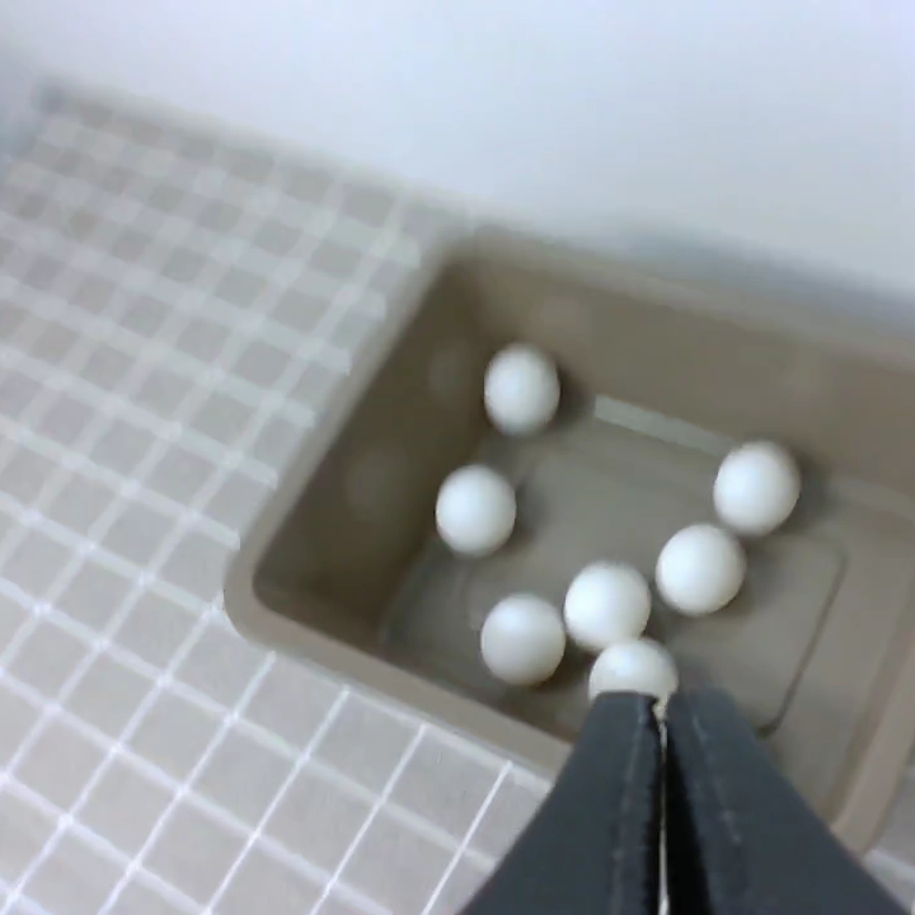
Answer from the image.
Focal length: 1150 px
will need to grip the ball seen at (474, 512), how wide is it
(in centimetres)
4.1 cm

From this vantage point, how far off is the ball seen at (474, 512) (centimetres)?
58.0 cm

